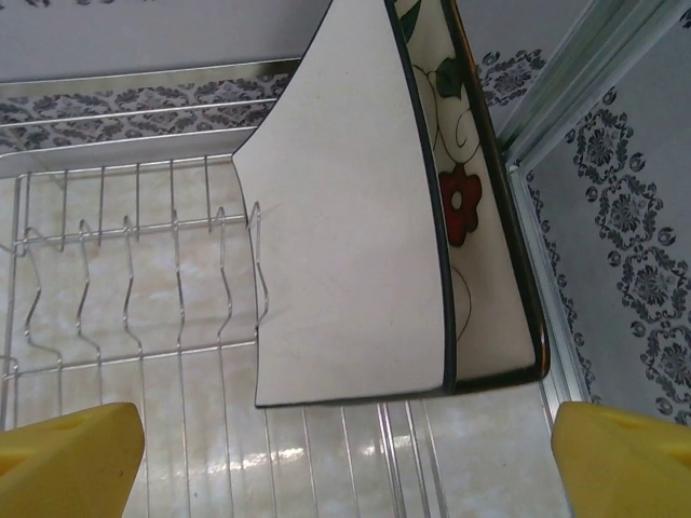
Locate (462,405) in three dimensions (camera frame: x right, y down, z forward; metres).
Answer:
(0.099, 0.119, 0.357)

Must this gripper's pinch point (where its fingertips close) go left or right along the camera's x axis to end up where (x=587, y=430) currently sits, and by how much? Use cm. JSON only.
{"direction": "right", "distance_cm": 4.7}

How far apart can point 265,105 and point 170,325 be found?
7.96 inches

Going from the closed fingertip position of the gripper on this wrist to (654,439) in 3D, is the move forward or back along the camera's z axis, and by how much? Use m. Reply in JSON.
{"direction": "back", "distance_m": 0.021}

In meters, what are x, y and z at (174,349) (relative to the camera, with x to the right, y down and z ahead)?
(-0.144, 0.072, 0.356)

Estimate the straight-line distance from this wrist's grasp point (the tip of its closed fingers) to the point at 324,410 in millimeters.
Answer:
270

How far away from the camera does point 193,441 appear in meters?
0.34

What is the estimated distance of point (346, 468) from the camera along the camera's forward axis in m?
0.34

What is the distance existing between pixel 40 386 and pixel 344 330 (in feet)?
0.92

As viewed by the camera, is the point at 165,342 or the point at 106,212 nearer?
the point at 165,342

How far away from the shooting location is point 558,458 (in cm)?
9.4

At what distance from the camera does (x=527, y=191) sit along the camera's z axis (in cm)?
45.8

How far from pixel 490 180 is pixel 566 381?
1.065 ft

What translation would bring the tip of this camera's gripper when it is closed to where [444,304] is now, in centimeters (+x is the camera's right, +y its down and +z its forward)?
(3.5, -2.0, 6.1)

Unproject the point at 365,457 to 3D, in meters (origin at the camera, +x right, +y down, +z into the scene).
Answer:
(0.016, 0.156, 0.341)

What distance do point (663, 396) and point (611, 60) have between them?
255 millimetres

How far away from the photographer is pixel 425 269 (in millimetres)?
167

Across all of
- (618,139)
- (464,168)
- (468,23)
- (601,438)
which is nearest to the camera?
(601,438)

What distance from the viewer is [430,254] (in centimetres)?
16.5

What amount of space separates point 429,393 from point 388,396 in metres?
0.03

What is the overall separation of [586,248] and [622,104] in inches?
4.99

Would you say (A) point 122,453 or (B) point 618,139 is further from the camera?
(B) point 618,139

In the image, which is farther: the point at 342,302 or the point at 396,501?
the point at 396,501

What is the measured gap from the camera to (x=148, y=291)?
0.37 metres

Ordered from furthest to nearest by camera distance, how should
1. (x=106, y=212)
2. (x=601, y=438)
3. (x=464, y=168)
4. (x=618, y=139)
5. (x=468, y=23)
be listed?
(x=106, y=212), (x=618, y=139), (x=468, y=23), (x=464, y=168), (x=601, y=438)

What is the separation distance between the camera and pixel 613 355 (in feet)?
1.20

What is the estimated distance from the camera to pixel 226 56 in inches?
11.69
